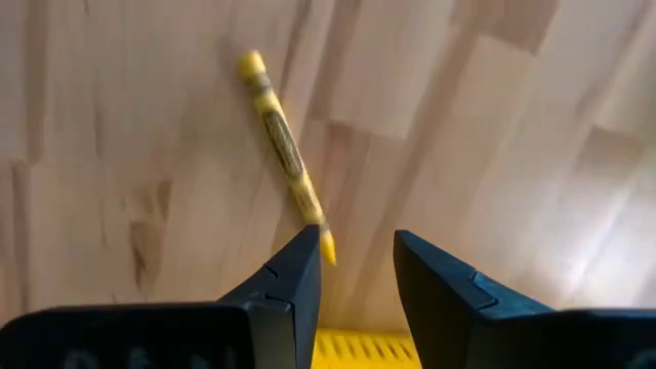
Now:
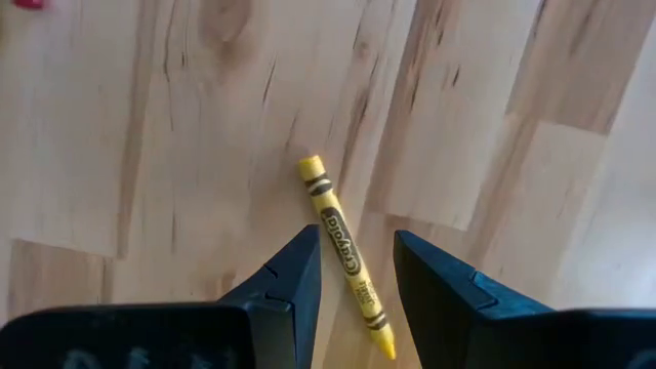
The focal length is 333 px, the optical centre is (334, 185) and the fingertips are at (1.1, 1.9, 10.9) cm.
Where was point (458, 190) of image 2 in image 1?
[399, 101]
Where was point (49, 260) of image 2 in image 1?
out of view
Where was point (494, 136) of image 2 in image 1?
[436, 47]
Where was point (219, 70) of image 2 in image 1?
out of view
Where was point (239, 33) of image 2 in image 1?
out of view
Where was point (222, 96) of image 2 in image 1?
out of view
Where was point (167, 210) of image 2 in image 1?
[87, 108]
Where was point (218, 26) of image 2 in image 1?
out of view
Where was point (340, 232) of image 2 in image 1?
[282, 136]
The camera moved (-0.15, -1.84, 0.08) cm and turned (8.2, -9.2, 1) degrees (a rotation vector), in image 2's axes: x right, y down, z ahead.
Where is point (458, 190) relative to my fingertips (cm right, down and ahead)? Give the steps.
Same point in image 1: (399, 101)
Lens distortion: small
With the camera's turn undone = (399, 101) rotated by (-8.2, 9.2, -1) degrees = (453, 146)
Disparity in y = 146 − 190 = -44 px
Pixels from centre = 146 − 185 = -39 px
Depth = (focal length × move down − pixels from centre × move ahead) / disparity = (333 × (-1.84) − (-39) × 0.08) / (-44) = (-612.72 − (-3.12)) / (-44) = -609.6 / (-44) = 13.9 cm
Right of the camera = (x − centre x) × depth / focal length = (458 − 334) × 13.9 / 333 = 5.2 cm
Down from the camera = (y − centre y) × depth / focal length = (190 − 185) × 13.9 / 333 = 0.2 cm
From the fingertips = (right, down, depth) − fingertips = (5.2, 0.2, 13.9) − (1.1, 1.9, 10.9) = (4.1, -1.7, 3.0) cm
Is that point where the fingertips would close? no
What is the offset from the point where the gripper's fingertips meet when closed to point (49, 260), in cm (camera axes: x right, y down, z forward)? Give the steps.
Same point in image 1: out of view, so can't triangulate
Estimated depth ≈ 13.2 cm
Right of the camera ≈ -11.5 cm
Down from the camera ≈ 3.0 cm
From the fingertips = (right, down, depth) − fingertips = (-11.5, 3.0, 13.2) − (1.1, 1.9, 10.9) = (-12.6, 1.1, 2.3) cm
Is that point where the fingertips would close? no
